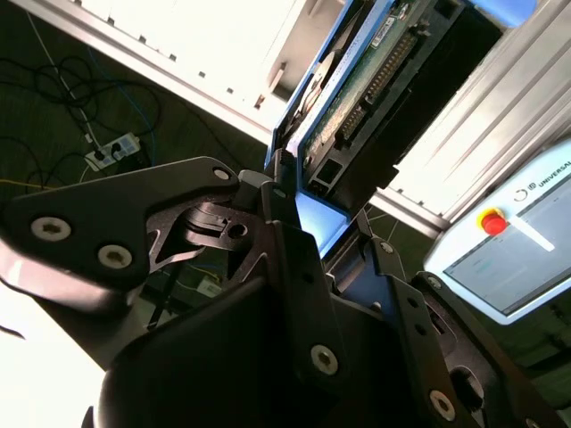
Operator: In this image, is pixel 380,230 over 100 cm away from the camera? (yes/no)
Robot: Yes.
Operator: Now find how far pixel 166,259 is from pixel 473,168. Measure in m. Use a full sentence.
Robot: A straight line from pixel 473,168 to pixel 166,259 would be 0.506 m long.
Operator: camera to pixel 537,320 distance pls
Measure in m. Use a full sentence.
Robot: Pixel 537,320 sits 1.793 m from the camera.
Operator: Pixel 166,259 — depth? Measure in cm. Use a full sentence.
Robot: Pixel 166,259 has a depth from the camera of 10.0 cm.
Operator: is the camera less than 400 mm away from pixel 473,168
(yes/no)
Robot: No.
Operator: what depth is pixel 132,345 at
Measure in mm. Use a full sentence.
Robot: Looking through the camera, pixel 132,345 is about 60 mm away.
